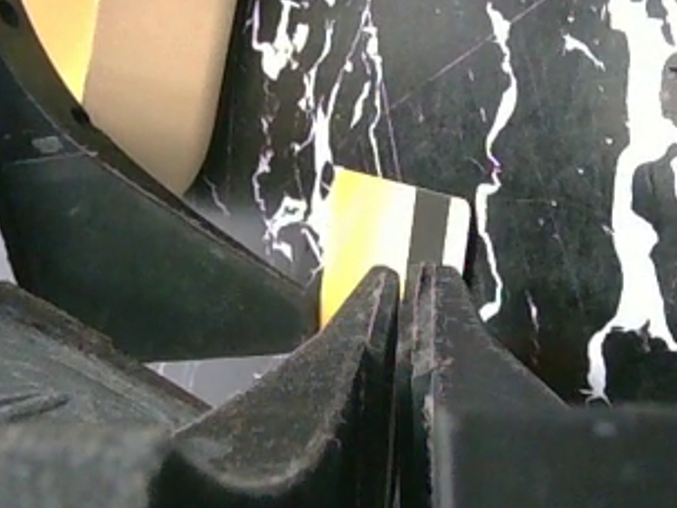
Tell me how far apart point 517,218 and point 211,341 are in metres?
0.096

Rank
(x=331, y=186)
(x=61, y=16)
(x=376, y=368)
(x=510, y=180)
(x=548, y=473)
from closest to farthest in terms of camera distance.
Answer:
(x=548, y=473) < (x=376, y=368) < (x=510, y=180) < (x=331, y=186) < (x=61, y=16)

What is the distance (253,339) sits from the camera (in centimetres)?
22.9

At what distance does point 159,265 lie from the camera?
22.6cm

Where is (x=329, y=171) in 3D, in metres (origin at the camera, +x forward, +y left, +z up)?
(0.223, 0.002, 0.021)

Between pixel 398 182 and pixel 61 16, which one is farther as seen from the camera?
pixel 61 16

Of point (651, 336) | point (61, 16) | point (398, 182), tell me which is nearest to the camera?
point (651, 336)

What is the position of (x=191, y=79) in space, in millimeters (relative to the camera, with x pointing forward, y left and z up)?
(256, 42, 50)

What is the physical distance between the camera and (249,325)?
0.228m

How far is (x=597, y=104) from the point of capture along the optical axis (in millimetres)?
151

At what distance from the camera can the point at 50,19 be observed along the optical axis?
0.323 metres

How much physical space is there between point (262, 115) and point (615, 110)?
12.6 centimetres

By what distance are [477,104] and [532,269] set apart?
3.7 cm

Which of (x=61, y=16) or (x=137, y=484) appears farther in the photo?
(x=61, y=16)

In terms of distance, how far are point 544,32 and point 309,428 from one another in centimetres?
10.7

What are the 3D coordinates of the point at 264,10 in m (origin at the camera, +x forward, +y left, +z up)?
(0.251, 0.021, 0.070)

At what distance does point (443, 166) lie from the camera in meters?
0.186

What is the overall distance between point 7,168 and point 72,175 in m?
0.017

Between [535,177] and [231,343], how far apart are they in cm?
9.9

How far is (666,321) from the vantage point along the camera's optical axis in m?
0.139

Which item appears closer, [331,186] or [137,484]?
[137,484]

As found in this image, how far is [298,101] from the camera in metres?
0.236

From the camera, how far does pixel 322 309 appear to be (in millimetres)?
222
